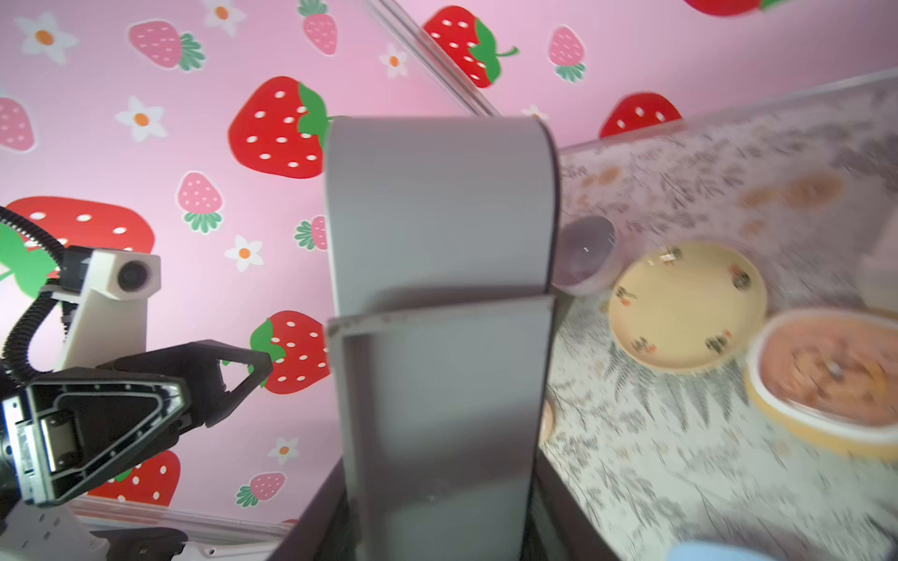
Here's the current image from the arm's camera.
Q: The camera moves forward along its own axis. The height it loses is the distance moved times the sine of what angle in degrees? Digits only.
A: 28
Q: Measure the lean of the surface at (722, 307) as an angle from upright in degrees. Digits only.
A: 86
